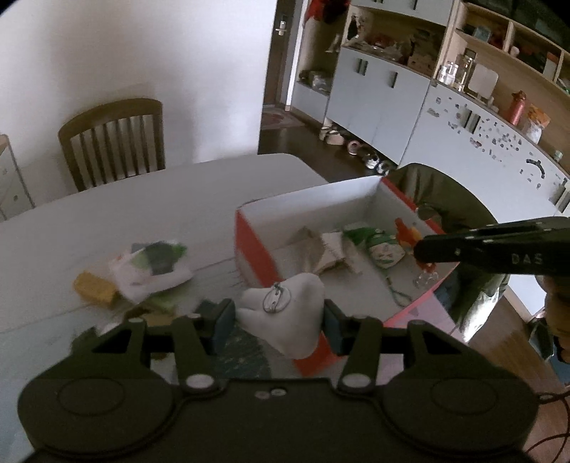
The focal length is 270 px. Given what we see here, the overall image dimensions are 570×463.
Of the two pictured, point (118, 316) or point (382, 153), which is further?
point (382, 153)

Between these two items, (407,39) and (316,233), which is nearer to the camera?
(316,233)

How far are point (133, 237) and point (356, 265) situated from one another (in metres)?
0.384

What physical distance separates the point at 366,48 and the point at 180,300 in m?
2.531

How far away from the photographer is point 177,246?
1.162 ft

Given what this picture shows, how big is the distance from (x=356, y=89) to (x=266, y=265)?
238.1 cm

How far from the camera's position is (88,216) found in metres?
0.443

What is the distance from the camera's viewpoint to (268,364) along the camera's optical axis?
31.0 cm

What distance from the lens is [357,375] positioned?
0.204 feet

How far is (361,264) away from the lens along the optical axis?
44.8 cm

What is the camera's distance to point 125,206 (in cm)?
47.1

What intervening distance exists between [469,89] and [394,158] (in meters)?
0.914

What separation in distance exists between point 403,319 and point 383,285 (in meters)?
0.069

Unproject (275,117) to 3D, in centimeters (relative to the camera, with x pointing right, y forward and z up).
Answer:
(-2.8, 277.6, 143.9)

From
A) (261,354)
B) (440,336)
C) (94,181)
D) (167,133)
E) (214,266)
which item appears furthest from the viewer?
(167,133)

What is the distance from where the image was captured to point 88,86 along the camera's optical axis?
79.4cm

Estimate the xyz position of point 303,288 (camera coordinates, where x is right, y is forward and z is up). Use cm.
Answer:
(1.3, 13.7, -2.2)

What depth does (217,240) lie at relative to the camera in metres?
0.441

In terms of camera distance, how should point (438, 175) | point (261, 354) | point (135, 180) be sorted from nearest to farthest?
point (261, 354) < point (135, 180) < point (438, 175)

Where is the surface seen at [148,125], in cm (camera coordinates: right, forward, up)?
(-58.0, 100.9, 53.6)

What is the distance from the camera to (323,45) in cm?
230.5

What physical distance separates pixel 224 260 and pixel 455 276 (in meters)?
0.648

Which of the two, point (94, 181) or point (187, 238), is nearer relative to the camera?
point (187, 238)
